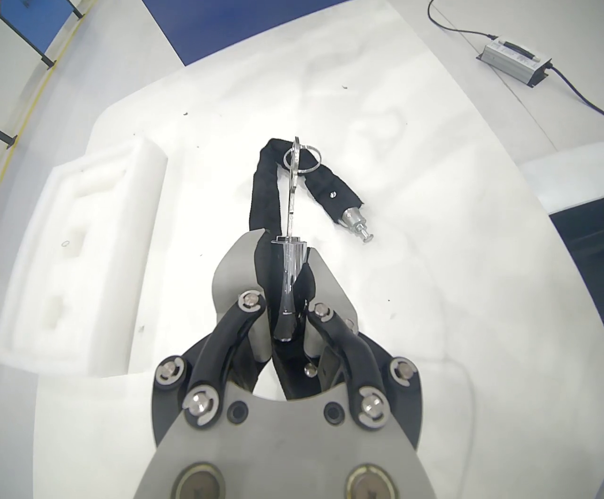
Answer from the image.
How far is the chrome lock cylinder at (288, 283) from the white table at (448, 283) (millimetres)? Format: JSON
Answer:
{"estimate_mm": 151}
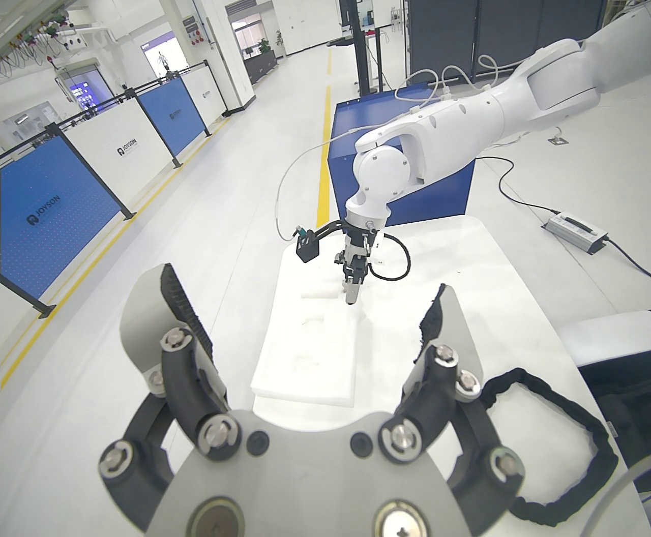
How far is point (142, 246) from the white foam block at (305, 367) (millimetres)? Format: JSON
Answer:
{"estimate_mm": 2630}
